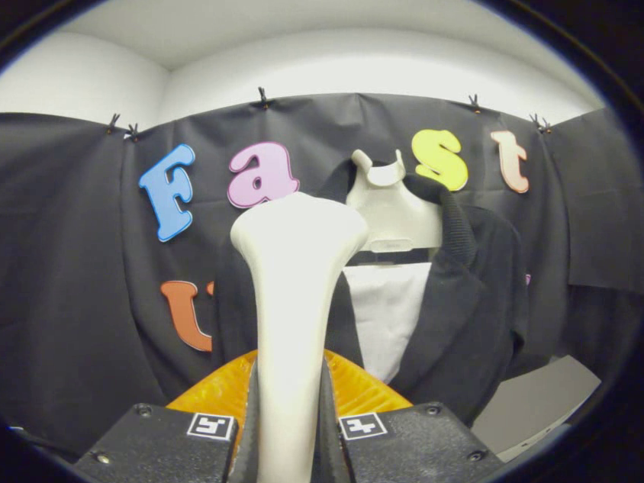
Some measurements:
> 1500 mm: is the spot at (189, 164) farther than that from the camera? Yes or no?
no
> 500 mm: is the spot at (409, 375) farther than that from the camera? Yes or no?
no
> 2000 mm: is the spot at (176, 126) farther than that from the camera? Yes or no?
no
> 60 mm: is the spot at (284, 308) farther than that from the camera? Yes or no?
yes
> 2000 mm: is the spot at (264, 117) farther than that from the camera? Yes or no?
no
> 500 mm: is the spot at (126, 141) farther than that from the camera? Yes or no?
yes
